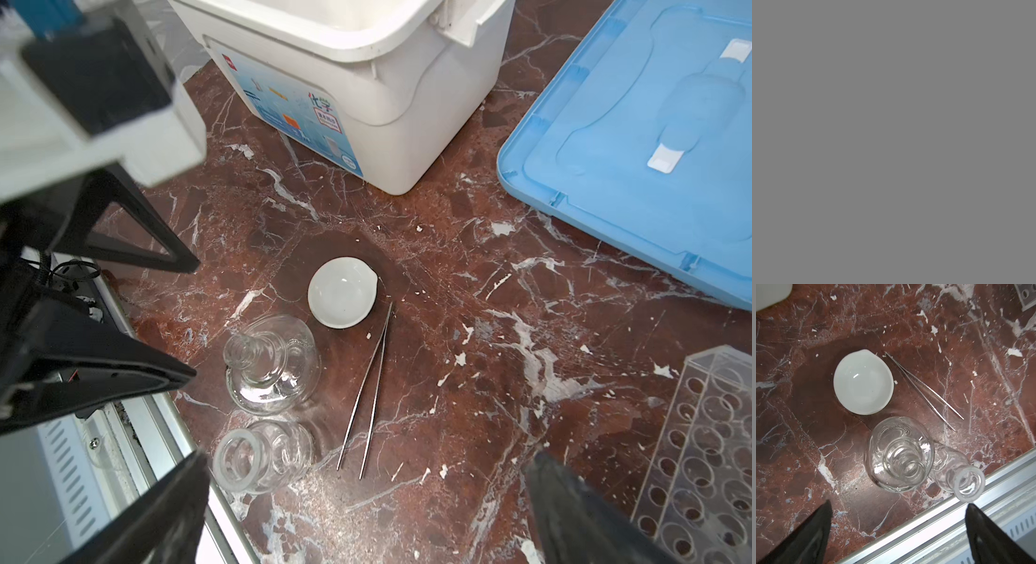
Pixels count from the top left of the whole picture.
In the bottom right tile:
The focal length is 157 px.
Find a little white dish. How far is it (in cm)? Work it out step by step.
Position in the image: (863, 382)
Edge pixels: (842, 404), (884, 362)
Span in pixels = sqrt((884 - 842)^2 + (404 - 362)^2) = 59 px
Real span ≈ 6.6 cm
Distance from the camera = focal length * real span / span in pixels = 157 * 6.6 / 59 = 17.6 cm
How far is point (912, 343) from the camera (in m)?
0.206
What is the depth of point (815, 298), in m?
0.179
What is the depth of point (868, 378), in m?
0.185
